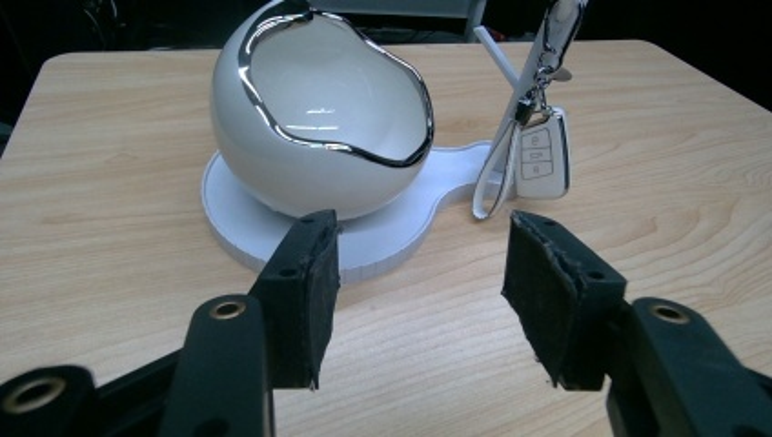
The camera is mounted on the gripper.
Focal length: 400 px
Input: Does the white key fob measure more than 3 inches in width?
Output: No
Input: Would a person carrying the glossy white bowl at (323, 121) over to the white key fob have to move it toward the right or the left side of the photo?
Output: right
